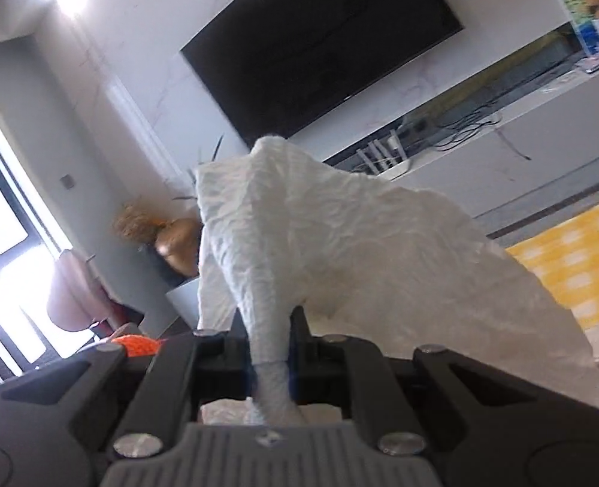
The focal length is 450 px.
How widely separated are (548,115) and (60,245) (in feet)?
9.004

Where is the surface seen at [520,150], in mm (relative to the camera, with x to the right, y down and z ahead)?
(851, -341, 1554)

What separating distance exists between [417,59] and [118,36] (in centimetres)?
169.3

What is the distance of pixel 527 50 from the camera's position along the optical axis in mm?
1569

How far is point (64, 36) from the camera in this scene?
2.422m

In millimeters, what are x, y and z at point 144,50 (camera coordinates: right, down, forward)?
(-860, -1072, 2247)

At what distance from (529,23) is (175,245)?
7.095 ft

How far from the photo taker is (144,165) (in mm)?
2653

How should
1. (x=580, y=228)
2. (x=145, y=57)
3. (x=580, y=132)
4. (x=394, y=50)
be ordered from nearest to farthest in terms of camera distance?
(x=580, y=228)
(x=580, y=132)
(x=394, y=50)
(x=145, y=57)

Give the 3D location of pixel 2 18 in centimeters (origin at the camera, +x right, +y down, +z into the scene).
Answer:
(-198.3, -148.5, 225.2)

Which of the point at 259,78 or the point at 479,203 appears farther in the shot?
the point at 259,78

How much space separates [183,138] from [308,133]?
2.498 ft

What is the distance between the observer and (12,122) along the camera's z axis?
2.405 m

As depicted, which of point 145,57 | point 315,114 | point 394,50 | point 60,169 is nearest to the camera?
point 394,50

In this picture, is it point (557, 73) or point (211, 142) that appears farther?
point (211, 142)

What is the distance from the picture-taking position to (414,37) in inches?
64.34

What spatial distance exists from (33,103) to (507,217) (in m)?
2.861

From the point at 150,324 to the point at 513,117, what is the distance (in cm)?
239.3

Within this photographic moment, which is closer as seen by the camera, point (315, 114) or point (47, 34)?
point (315, 114)

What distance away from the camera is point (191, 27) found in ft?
6.792

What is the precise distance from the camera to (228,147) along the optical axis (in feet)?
7.678

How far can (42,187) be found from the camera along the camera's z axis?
2.488m

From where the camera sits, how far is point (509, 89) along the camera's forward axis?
1.683m
